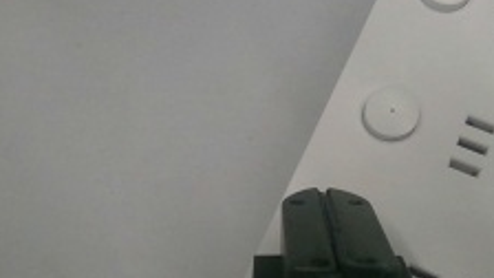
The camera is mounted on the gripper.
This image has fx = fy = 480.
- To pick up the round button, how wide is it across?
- Edge to edge, the round button spans 1.5 centimetres.
